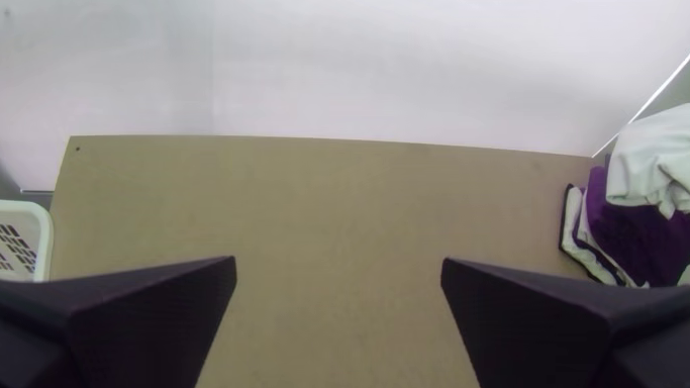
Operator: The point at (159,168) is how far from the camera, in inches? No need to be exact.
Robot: 18 in
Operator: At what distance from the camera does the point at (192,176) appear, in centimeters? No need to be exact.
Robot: 46 cm
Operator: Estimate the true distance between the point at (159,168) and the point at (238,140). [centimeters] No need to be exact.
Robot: 13 cm
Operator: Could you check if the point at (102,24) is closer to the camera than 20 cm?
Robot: no
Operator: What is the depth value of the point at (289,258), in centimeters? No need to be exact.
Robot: 44 cm
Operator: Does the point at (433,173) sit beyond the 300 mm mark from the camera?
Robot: yes
